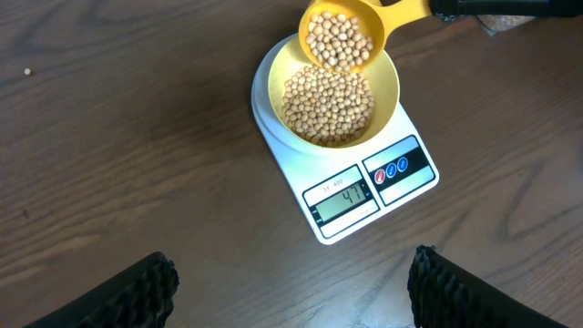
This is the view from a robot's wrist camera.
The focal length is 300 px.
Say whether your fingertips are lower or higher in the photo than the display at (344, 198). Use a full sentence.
The fingertips are lower in the photo.
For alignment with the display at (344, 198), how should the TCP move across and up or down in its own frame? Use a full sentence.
The in-plane displacement from the gripper axis to the display at (344, 198) amounts to 5.4 centimetres right and 9.6 centimetres down.
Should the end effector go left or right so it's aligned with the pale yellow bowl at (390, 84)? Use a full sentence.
To bring the tool in line with the pale yellow bowl at (390, 84), nudge it right.
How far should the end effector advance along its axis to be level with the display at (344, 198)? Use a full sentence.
In the gripper's forward direction, the gap from the tips to the display at (344, 198) measures 19.4 centimetres.
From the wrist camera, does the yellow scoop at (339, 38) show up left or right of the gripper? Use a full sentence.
In this image, the yellow scoop at (339, 38) sits on the gripper's right.
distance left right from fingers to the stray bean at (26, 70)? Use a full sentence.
To line the gripper up with the stray bean at (26, 70), it needs to move 31.2 centimetres left.
